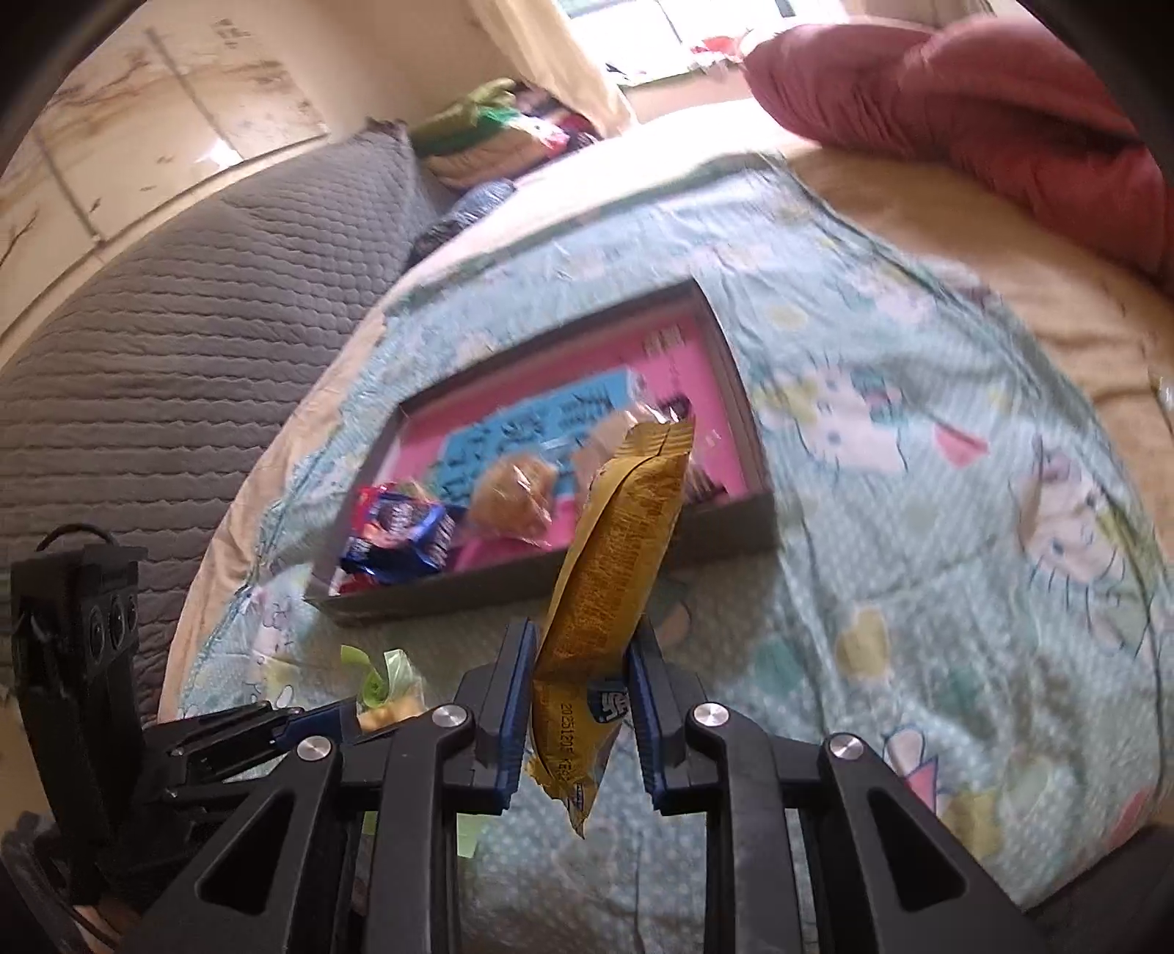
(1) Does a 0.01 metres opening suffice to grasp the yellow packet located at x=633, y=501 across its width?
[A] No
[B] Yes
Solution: A
